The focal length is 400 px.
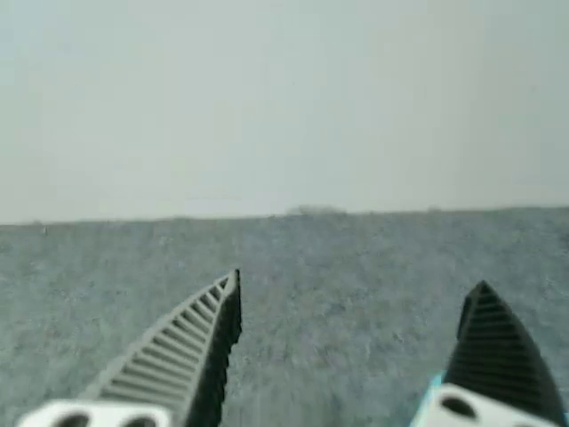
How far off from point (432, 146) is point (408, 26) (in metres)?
0.12

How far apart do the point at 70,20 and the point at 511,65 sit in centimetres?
38.4

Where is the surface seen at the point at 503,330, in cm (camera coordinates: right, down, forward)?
(5.2, 2.7, 9.6)

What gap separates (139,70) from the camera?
36.3 cm

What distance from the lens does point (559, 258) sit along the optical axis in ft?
1.14

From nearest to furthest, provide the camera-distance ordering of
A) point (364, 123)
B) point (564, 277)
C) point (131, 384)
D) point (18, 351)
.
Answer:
1. point (131, 384)
2. point (18, 351)
3. point (564, 277)
4. point (364, 123)

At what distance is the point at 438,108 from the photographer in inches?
15.07

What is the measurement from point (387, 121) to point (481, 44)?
0.10m

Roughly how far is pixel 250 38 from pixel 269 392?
0.931 feet

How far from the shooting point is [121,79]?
0.37m

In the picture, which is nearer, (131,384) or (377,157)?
(131,384)

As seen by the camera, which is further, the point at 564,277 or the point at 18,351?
the point at 564,277

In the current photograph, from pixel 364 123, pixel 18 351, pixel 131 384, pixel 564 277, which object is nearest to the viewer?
pixel 131 384

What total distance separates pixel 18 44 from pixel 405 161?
14.53 inches

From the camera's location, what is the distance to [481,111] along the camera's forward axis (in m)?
0.38

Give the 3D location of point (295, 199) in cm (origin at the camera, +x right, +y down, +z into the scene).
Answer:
(1.3, -1.8, 43.3)

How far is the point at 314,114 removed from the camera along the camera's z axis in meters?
0.39

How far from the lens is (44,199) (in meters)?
0.42

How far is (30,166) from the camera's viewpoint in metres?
0.41

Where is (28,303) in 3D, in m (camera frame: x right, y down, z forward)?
(-0.197, 0.067, 0.310)

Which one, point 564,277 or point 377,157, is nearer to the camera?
point 564,277

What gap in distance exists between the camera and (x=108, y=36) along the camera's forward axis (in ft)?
1.14

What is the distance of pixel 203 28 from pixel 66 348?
27.3 centimetres
